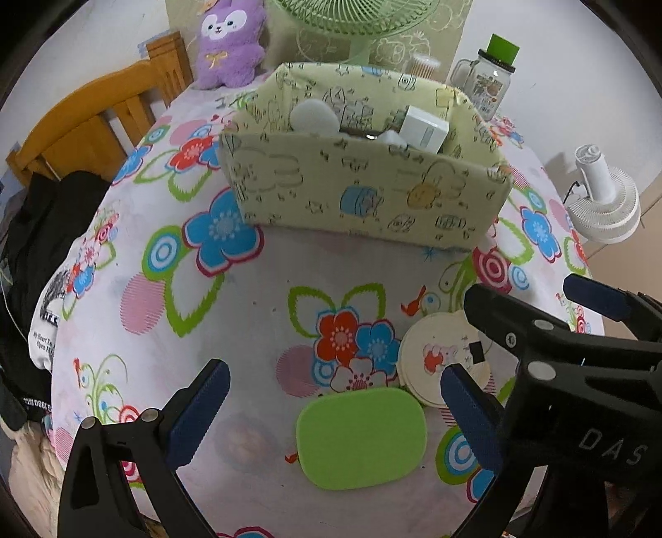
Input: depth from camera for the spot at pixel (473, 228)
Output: 17.4 centimetres
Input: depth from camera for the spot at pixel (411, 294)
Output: 20.1 centimetres
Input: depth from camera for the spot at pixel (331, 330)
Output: 18.6 centimetres
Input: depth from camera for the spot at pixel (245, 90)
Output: 32.4 centimetres
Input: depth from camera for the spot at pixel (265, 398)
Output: 16.4 centimetres
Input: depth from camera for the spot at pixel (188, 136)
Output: 26.8 centimetres
